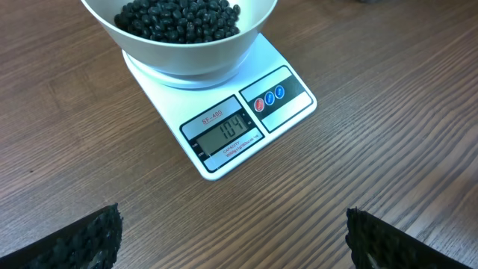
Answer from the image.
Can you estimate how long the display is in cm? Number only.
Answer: 5.1
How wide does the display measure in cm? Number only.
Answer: 2.1
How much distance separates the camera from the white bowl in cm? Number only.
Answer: 18.5
